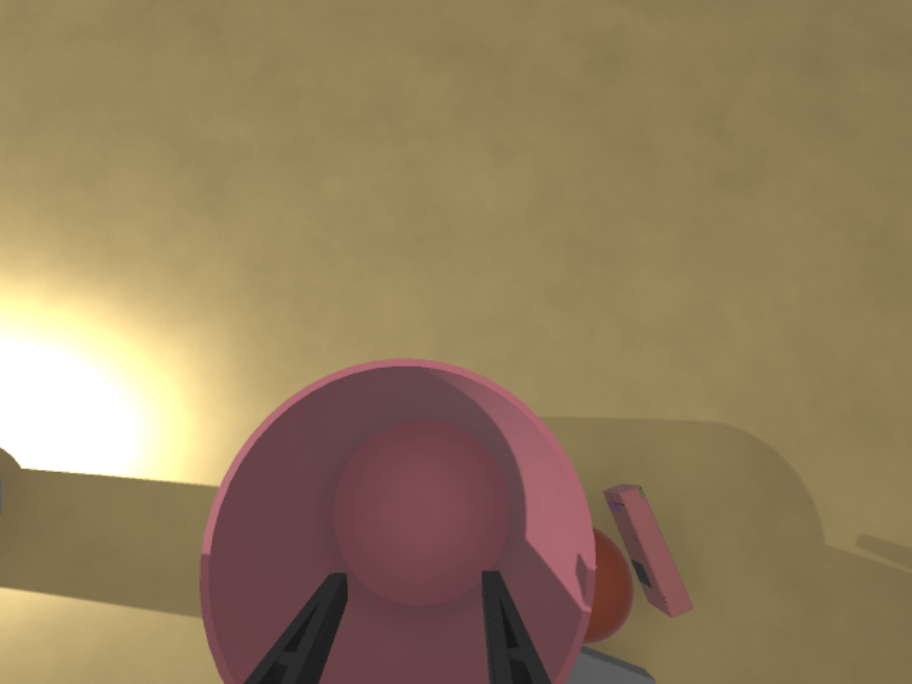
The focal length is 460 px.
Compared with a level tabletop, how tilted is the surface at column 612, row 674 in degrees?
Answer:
around 1 deg
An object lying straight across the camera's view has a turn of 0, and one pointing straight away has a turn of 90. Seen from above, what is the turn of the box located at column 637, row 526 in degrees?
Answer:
around 71 deg
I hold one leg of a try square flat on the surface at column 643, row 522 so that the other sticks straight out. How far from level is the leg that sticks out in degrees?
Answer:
around 89 deg
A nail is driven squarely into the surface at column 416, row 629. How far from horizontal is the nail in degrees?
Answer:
around 3 deg
